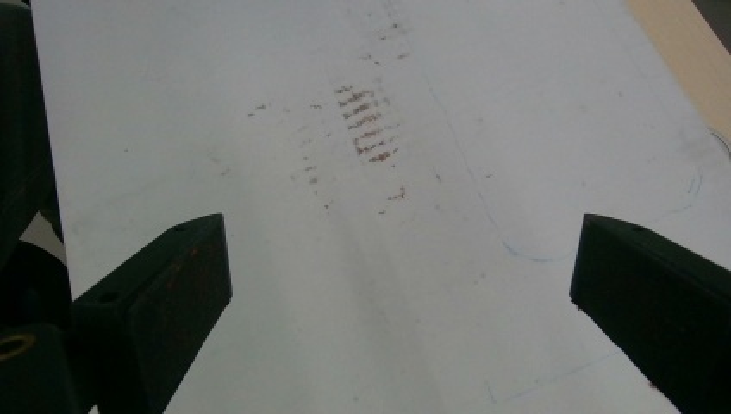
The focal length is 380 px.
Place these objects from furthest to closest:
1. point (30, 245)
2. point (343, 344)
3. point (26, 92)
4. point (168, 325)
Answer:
point (30, 245) > point (26, 92) > point (343, 344) > point (168, 325)

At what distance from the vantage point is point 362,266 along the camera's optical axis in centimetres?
26.9

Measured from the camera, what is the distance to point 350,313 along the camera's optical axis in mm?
260

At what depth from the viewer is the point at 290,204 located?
28.0 centimetres

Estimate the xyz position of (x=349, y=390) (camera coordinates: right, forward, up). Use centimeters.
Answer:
(-1.0, 24.7, -12.2)

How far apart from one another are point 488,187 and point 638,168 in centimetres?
12.5

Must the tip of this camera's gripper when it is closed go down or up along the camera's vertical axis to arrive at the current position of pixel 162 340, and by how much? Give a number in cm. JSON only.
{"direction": "down", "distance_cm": 1.7}

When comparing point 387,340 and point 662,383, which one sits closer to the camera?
point 662,383

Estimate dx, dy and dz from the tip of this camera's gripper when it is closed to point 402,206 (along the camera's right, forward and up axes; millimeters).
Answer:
(19, 170, 7)

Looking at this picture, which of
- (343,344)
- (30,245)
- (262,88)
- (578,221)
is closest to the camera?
(343,344)

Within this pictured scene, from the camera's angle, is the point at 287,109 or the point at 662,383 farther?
the point at 287,109

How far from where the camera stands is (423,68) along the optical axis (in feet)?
1.04

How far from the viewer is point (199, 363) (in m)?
0.25

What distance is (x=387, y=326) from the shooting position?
25.9 centimetres

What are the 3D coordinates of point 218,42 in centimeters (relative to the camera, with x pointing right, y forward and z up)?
(-12.5, 31.8, 14.0)

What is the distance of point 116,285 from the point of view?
0.204 ft

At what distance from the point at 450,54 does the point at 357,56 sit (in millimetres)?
80

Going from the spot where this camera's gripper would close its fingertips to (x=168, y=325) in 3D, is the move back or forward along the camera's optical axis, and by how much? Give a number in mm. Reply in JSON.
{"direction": "back", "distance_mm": 45}

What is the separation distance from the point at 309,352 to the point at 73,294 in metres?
0.17

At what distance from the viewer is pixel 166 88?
0.30 meters

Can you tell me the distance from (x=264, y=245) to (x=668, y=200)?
0.31 metres

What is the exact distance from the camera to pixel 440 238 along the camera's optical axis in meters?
0.28

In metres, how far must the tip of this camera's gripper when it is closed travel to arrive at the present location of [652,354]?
0.07

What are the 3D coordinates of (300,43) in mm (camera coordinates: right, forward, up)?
(-55, 320, 139)

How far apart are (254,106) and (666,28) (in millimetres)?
392

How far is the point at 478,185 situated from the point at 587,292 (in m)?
0.20

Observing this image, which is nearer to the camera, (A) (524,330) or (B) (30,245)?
(A) (524,330)
